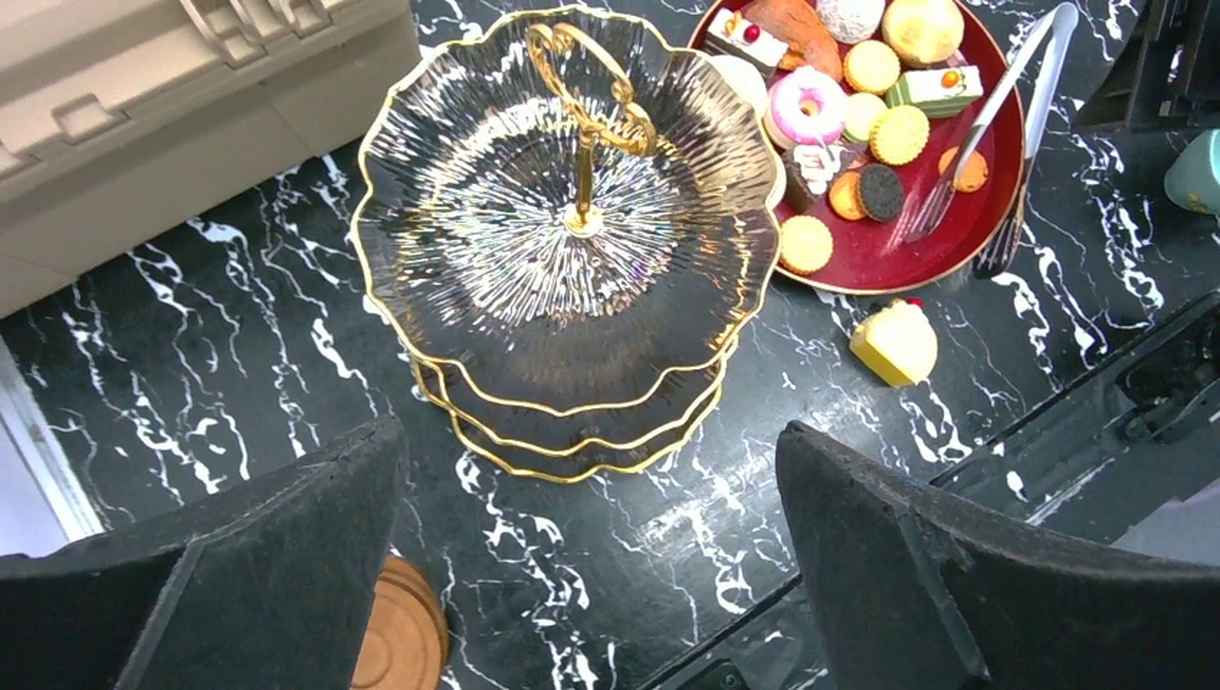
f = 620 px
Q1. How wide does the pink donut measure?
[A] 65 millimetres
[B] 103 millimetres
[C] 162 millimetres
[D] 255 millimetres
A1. [A]

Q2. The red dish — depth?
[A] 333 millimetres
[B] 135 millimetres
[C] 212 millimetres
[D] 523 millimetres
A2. [D]

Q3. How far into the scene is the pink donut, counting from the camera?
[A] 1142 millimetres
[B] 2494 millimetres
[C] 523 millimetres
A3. [C]

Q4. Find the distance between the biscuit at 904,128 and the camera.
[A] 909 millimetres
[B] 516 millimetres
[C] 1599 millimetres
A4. [B]

